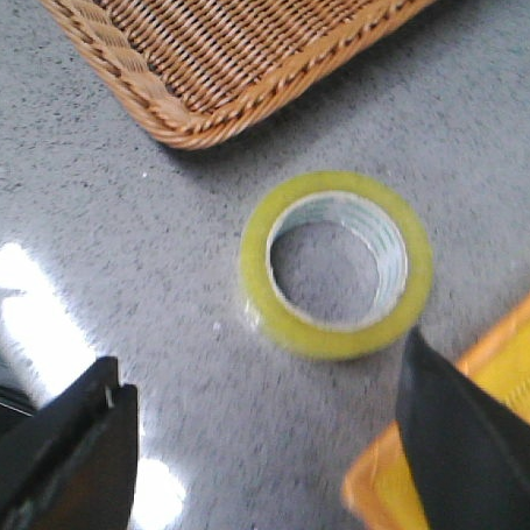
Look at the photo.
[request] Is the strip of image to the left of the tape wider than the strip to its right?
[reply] yes
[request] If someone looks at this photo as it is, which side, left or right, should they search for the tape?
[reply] right
